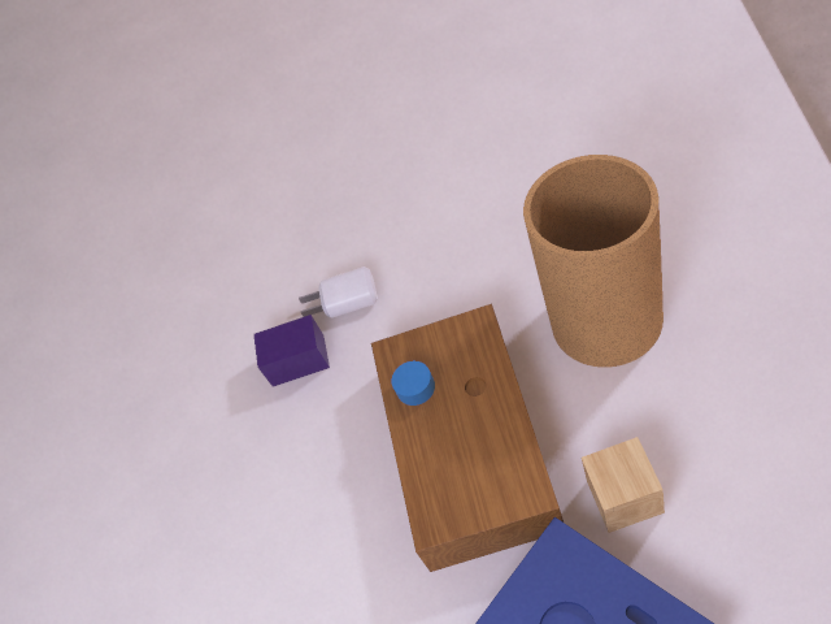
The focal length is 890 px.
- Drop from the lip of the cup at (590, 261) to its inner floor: 11.4cm
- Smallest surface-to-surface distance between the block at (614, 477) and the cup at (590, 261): 6.7cm
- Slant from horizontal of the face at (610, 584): 0°
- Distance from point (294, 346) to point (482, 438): 15.6cm
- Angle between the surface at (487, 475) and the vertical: 90°
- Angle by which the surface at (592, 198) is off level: 90°
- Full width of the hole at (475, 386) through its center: 1.3cm
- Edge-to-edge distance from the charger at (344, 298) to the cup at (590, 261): 12.5cm
